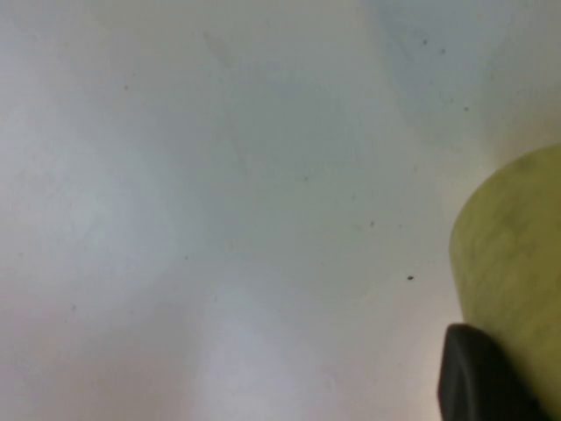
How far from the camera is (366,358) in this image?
0.21 metres

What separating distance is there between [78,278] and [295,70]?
0.11m

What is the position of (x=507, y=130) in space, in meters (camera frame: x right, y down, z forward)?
(0.071, -0.028, 0.166)

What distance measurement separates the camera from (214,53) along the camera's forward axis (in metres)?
0.16

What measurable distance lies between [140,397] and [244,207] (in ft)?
0.35

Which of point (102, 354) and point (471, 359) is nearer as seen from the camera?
point (471, 359)

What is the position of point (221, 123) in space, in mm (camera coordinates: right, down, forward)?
(-19, -32, 172)

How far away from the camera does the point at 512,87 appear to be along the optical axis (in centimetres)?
16.0

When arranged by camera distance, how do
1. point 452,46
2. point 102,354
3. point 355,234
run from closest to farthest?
point 452,46 < point 355,234 < point 102,354

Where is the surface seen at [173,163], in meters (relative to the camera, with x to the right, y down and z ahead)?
(-0.035, -0.020, 0.180)

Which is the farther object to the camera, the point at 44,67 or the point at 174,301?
the point at 174,301

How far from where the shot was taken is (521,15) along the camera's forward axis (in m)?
0.15

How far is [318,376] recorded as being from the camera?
0.721ft

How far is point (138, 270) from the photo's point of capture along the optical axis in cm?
20.1

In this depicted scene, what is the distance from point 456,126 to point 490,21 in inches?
1.23

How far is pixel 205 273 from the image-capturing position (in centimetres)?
19.9

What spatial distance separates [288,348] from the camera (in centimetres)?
21.3

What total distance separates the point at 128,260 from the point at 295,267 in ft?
0.21

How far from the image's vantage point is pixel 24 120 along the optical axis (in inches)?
6.91

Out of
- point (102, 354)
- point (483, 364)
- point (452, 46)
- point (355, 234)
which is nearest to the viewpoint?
point (483, 364)

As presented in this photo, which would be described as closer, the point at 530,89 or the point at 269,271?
the point at 530,89

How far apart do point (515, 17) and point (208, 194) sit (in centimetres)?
10.8

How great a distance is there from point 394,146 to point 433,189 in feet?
0.07
